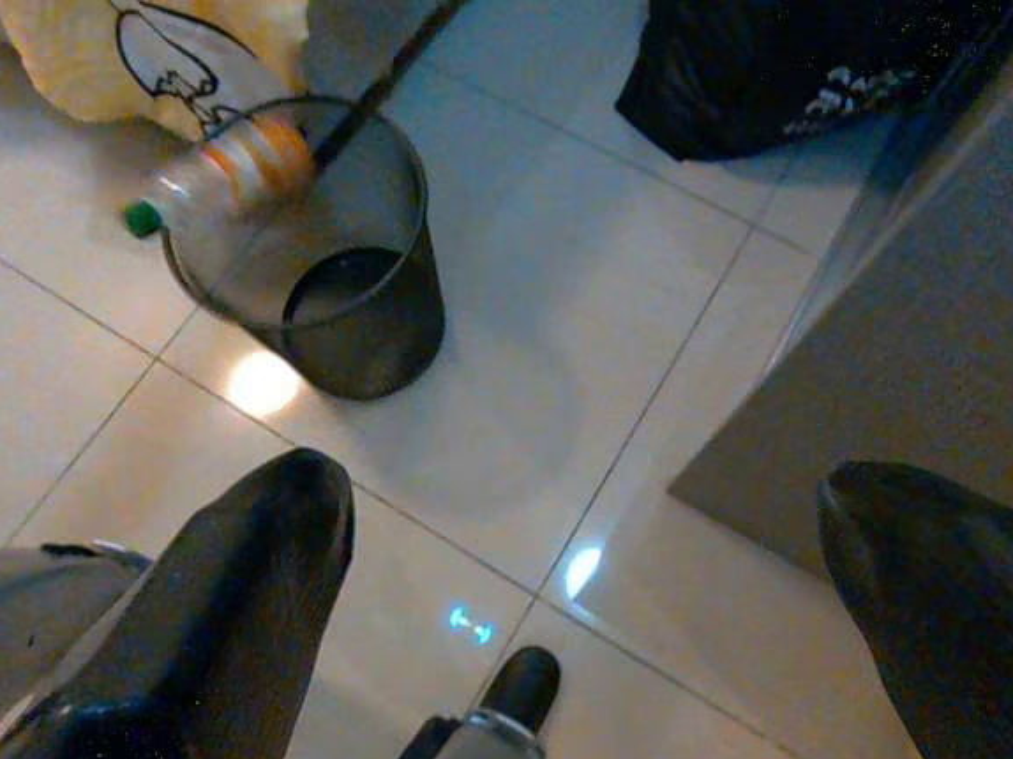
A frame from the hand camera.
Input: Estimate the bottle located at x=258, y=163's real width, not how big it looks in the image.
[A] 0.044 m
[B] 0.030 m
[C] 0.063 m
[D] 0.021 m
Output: C
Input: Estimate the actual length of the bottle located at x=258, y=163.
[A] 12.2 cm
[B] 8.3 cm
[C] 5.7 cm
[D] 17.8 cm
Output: D
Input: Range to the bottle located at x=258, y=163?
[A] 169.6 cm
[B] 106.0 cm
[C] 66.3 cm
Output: C
